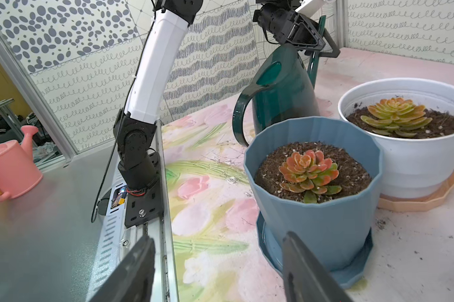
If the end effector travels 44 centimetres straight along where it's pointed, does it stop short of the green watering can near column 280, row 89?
Nope.
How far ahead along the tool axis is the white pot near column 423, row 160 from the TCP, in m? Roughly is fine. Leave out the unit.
0.13
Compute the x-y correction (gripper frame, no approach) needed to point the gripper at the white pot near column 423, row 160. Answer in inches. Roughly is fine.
right: 8 / down: 2
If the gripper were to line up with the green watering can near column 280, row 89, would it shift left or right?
right
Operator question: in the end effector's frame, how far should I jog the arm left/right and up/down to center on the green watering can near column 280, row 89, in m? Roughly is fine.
right: 0.10 / down: 0.03
